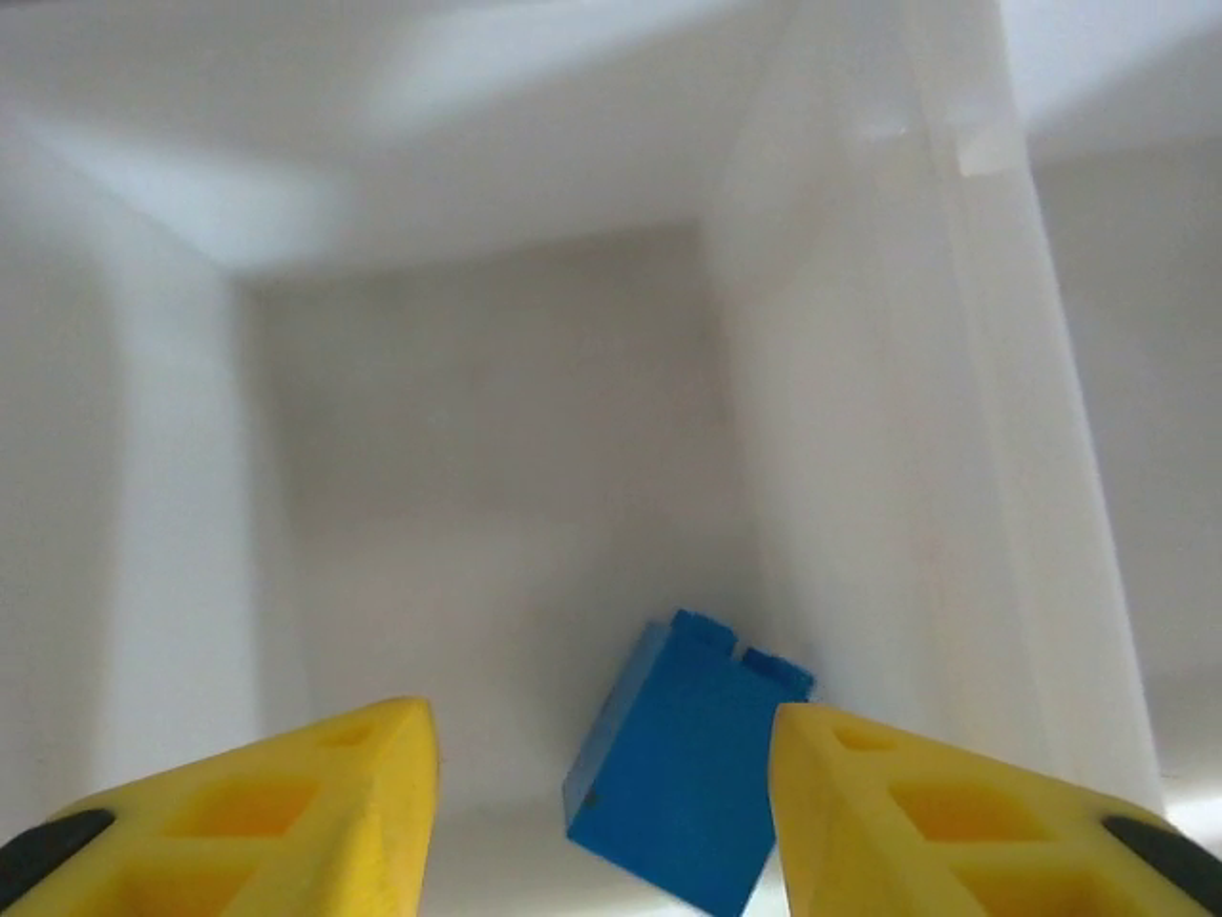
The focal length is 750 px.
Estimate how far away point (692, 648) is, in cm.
12.6
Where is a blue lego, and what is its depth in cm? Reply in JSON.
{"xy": [669, 778], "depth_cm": 12.3}
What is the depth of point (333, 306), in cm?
16.3
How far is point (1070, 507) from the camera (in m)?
0.086
